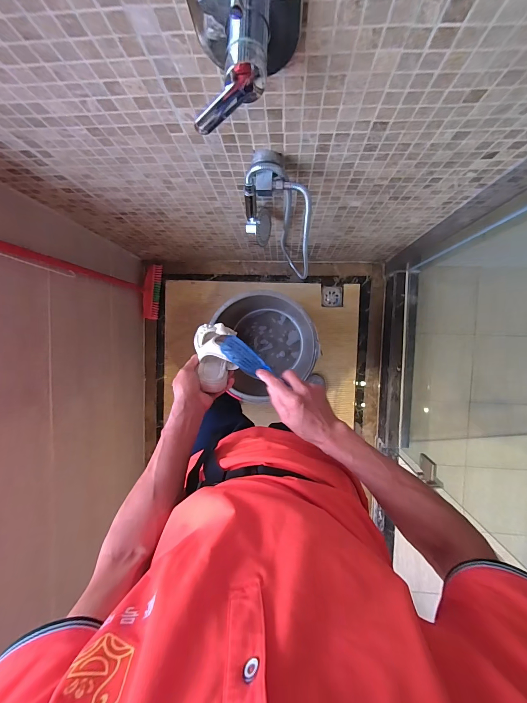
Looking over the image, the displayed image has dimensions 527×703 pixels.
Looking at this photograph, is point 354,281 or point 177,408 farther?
point 354,281

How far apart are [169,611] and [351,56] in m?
0.572

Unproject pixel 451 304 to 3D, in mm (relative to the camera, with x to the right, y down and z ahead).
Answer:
(747, -185, 1165)

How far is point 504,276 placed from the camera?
1.116 metres

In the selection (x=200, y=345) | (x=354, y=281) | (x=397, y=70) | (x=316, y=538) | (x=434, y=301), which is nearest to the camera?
(x=316, y=538)

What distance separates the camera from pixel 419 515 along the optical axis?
1.249 ft

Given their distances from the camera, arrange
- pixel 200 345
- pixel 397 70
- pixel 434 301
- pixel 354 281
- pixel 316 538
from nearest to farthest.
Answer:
pixel 316 538 → pixel 397 70 → pixel 200 345 → pixel 434 301 → pixel 354 281

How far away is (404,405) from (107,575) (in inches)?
43.95

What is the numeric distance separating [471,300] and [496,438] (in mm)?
581

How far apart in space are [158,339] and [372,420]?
1037 millimetres

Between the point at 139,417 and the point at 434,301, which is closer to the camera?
the point at 434,301

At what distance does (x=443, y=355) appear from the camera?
1.218 meters

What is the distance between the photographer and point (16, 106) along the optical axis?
1.393 feet

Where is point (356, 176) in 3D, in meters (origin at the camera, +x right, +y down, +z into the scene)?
(0.190, -0.359, 0.601)

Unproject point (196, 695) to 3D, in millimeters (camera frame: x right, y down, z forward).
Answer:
(-37, 194, 165)

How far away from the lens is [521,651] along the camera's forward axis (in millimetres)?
193

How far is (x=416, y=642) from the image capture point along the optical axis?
0.614 feet

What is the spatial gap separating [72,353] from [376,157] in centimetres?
94.7

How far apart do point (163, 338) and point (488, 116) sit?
126.5 centimetres

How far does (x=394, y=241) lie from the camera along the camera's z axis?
986 millimetres

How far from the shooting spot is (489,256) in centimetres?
108.5

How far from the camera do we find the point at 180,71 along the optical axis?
0.368 m

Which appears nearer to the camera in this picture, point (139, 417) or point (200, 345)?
point (200, 345)
